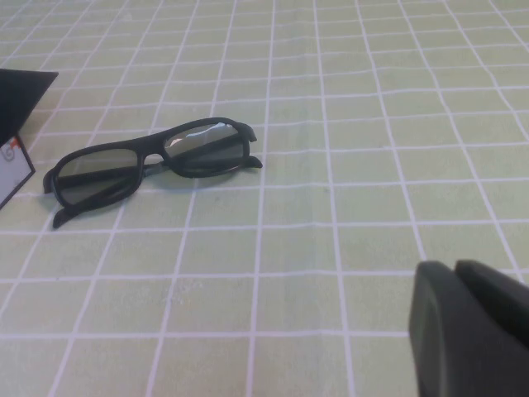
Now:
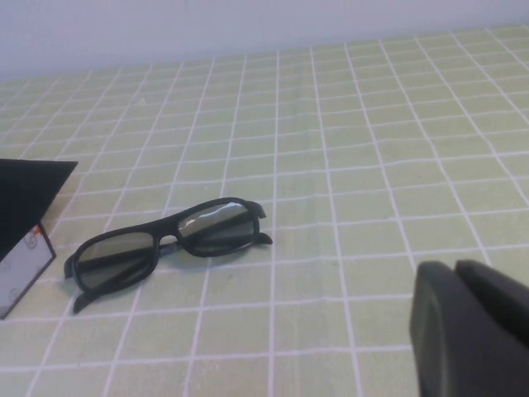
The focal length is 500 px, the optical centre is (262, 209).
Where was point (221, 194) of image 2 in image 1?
[210, 115]
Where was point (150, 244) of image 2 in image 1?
[134, 163]
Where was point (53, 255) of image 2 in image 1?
[32, 170]
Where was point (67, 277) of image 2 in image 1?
[46, 192]
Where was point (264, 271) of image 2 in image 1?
[252, 195]
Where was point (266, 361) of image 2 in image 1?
[251, 282]
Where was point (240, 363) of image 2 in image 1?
[225, 283]
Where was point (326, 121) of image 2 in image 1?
[324, 46]
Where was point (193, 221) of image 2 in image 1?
[180, 140]
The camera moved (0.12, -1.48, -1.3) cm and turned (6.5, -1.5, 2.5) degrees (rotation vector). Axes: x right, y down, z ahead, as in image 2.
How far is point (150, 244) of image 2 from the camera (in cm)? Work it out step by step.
Same point in image 1: (134, 163)
Lens distortion: small
Corrected for the turn = (134, 163) rotated by (-6.5, 1.5, -2.5) degrees = (148, 225)
Shift in y = 225 − 244 = -19 px
Pixels from centre = 225 − 209 = 16 px
Depth = (focal length × move down − pixels from centre × move ahead) ÷ shift = (500 × (-1.48) − 16 × (-1.3)) ÷ (-19) = (-740 − (-20.8)) ÷ (-19) = -719.2 ÷ (-19) = 37.9 cm
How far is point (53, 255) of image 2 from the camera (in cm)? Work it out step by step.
Same point in image 1: (32, 170)
Lens distortion: small
Corrected for the turn = (32, 170) rotated by (-6.5, 1.5, -2.5) degrees = (48, 237)
Shift in y = 237 − 255 = -18 px
Pixels from centre = 237 − 209 = 28 px
Depth = (focal length × move down − pixels from centre × move ahead) ÷ shift = (500 × (-1.48) − 28 × (-1.3)) ÷ (-18) = (-740 − (-36.4)) ÷ (-18) = -703.6 ÷ (-18) = 39.1 cm
